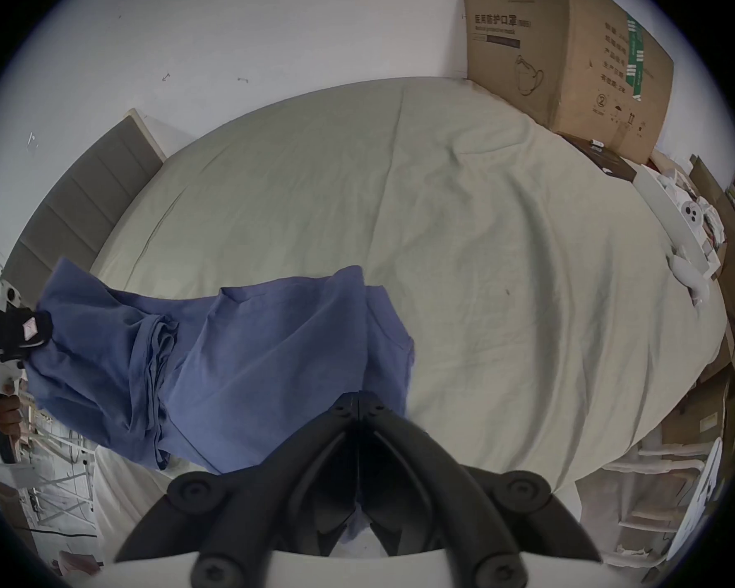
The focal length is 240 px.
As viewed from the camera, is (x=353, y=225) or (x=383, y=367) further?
(x=353, y=225)

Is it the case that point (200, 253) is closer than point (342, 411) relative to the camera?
No

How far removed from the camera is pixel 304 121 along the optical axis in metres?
0.47

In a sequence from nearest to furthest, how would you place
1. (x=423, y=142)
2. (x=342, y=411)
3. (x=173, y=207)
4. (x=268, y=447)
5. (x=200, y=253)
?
1. (x=342, y=411)
2. (x=268, y=447)
3. (x=200, y=253)
4. (x=423, y=142)
5. (x=173, y=207)

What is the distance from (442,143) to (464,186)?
12.6 cm

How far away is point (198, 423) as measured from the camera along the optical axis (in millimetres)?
149

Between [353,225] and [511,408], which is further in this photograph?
[353,225]

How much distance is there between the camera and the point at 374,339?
16.6cm

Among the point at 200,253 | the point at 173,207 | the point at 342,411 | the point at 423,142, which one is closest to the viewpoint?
the point at 342,411

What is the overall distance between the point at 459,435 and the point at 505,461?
0.04 metres

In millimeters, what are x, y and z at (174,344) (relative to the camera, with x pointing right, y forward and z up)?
(-226, 210, -58)

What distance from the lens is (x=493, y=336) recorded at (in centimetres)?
17.3

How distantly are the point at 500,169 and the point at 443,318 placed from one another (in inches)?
10.04

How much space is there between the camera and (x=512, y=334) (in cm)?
17.1

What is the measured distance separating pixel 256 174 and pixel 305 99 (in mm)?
544

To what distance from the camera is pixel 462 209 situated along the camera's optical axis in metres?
0.24

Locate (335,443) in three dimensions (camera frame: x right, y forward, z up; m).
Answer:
(-0.010, 0.067, -0.049)

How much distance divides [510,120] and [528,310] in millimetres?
496

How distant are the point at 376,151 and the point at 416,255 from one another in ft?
0.73

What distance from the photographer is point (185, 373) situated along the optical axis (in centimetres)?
17.3

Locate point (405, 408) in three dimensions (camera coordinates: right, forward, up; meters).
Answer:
(0.028, 0.155, -0.082)

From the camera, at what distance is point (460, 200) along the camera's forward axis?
0.25 m

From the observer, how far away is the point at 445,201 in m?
0.25
